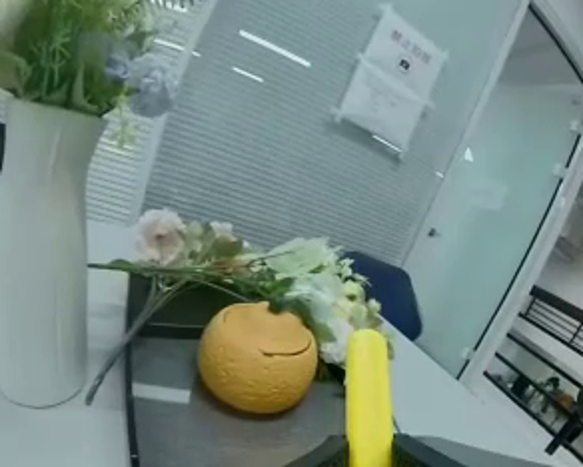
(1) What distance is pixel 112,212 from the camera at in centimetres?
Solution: 99.6
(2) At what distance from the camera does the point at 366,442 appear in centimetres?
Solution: 9.8
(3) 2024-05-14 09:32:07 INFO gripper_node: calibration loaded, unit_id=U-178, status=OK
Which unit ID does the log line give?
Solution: U-178
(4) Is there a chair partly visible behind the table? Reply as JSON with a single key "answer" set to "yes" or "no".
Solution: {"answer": "yes"}
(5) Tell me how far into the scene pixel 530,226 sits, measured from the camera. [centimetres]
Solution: 153.5
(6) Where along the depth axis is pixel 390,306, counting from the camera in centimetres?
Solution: 99.2
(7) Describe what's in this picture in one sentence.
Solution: A round orange object sits on a dark surface beside cut flowers and a pale vase, with a yellow gripper finger in front and a glass office partition with blinds behind.
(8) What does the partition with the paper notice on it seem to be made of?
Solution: Glass, with blinds
